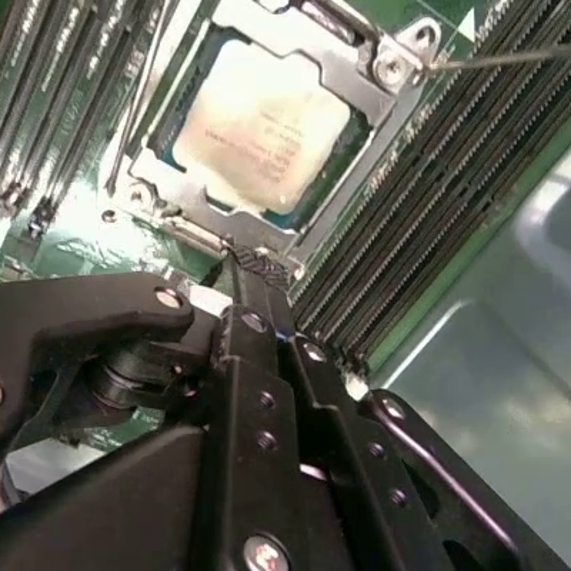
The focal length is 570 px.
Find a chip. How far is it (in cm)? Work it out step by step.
Location: (259, 134)
Endpoints: (223, 203), (299, 56)
Apparent size = sqrt((299 - 223)^2 + (203 - 56)^2) = 165 px
Physical size: about 4.7 cm
Depth = focal length * physical size / apparent size = 570 * 4.7 / 165 = 16.2 cm
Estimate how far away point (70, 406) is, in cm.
10.3
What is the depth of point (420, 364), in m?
0.207
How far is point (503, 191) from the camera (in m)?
0.186
